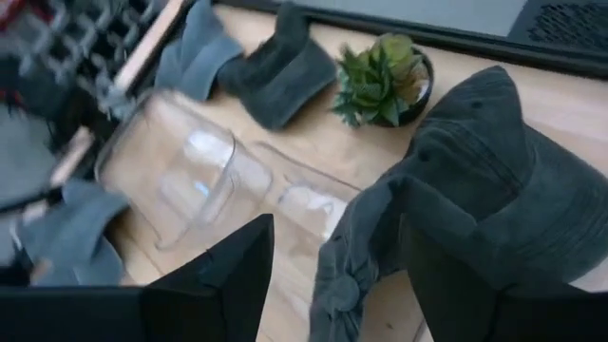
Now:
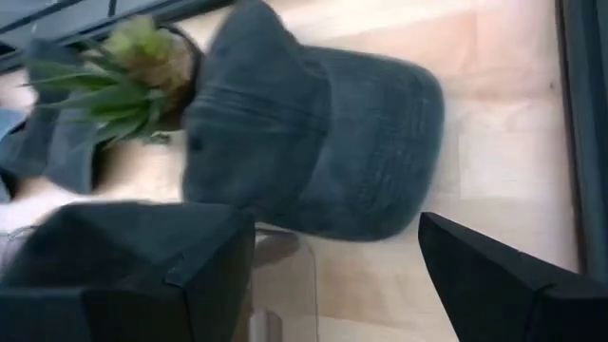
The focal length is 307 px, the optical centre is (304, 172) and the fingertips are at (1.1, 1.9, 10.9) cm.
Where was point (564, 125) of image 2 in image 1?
out of view
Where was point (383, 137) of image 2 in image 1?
[562, 222]
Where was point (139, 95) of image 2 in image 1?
[385, 95]
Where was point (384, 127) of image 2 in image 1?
[567, 216]
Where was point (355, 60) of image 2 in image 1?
[562, 155]
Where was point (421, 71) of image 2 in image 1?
out of view
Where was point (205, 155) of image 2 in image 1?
[426, 165]
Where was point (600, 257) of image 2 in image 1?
out of view
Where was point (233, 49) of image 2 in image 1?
[485, 108]
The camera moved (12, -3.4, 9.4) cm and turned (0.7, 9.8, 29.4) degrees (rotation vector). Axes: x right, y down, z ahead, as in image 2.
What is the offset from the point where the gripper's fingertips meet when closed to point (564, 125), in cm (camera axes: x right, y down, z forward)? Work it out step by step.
Match in image 1: out of view, so can't triangulate
Depth ≈ 19.6 cm
Right of the camera ≈ 16.9 cm
Down from the camera ≈ -3.1 cm
From the fingertips = (right, down, depth) - fingertips = (16.9, -3.1, 19.6) - (1.1, 1.9, 10.9) = (15.8, -5.0, 8.7) cm
Would closing now pinch that exact spot? no
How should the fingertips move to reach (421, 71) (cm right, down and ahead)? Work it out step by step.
Match in image 1: out of view, so can't triangulate
Depth ≈ 21.3 cm
Right of the camera = (x - centre x) × depth / focal length = (421 - 304) × 21.3 / 307 = 8.1 cm
Down from the camera = (y - centre y) × depth / focal length = (71 - 172) × 21.3 / 307 = -7.0 cm
From the fingertips = (right, down, depth) - fingertips = (8.1, -7.0, 21.3) - (1.1, 1.9, 10.9) = (7.0, -8.9, 10.4) cm
Would closing now pinch that exact spot? no
